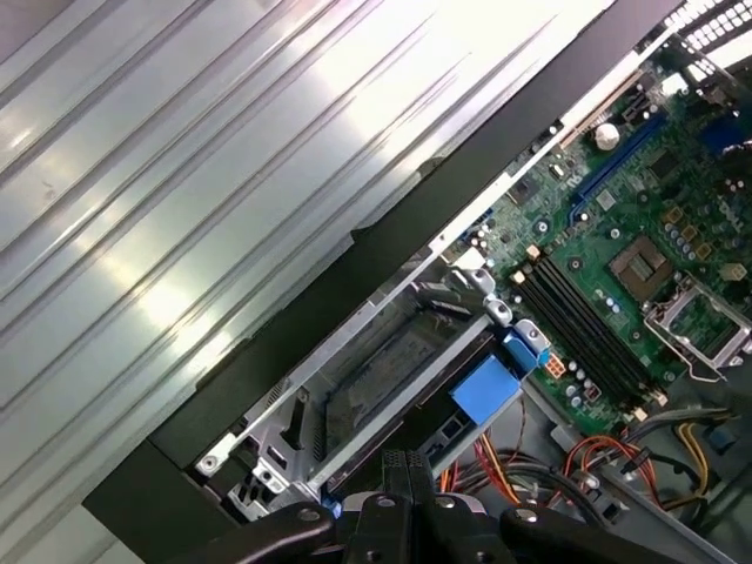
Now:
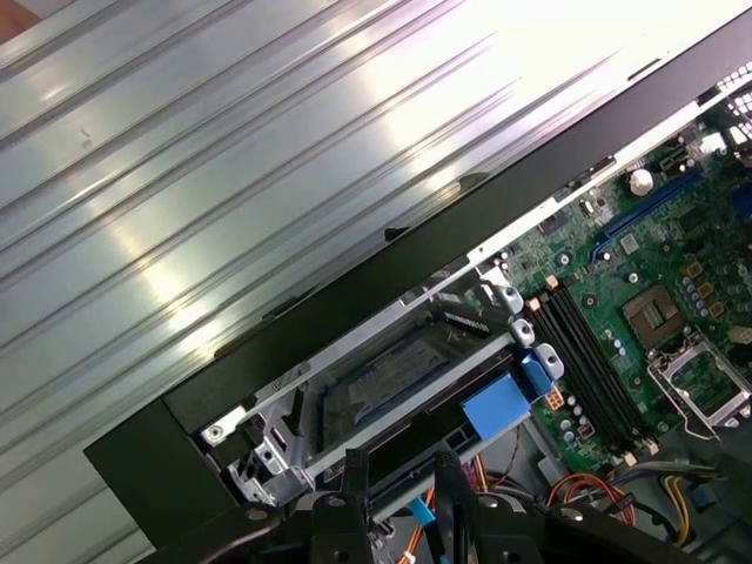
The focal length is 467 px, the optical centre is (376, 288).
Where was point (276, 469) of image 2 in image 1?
[278, 487]
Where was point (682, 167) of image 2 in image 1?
[645, 114]
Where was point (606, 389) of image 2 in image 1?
[606, 349]
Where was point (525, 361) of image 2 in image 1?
[507, 339]
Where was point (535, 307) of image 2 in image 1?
[520, 279]
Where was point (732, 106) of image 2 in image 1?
[685, 44]
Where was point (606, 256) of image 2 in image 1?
[584, 217]
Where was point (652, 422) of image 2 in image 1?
[657, 373]
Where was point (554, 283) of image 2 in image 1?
[535, 253]
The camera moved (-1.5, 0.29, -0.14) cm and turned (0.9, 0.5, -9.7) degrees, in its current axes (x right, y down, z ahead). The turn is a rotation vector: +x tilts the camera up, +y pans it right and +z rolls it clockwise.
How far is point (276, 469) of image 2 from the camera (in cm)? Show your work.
In image 1: (278, 487)
Lens distortion: small
With the camera's turn undone = (278, 487) rotated by (-0.9, -0.5, 9.7) degrees = (240, 476)
Parallax in x = 240 - 276 = -36 px
Pixels from centre = 240 - 376 = -136 px
Depth = (focal length * move right - pixels from centre * move ahead) / parallax = (467 * (-1.5) - (-136) * (-0.14)) / (-36) = (-700.5 - 19.04) / (-36) = -719.54 / (-36) = 20.0 cm
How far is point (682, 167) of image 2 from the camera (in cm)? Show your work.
In image 1: (645, 114)
Lens distortion: small
With the camera's turn undone = (645, 114) rotated by (-0.9, -0.5, 9.7) degrees = (663, 170)
Parallax in x = 663 - 682 = -19 px
Pixels from centre = 663 - 376 = 287 px
Depth = (focal length * move right - pixels from centre * move ahead) / parallax = (467 * (-1.5) - 287 * (-0.14)) / (-19) = (-700.5 - (-40.18)) / (-19) = -660.32 / (-19) = 34.8 cm
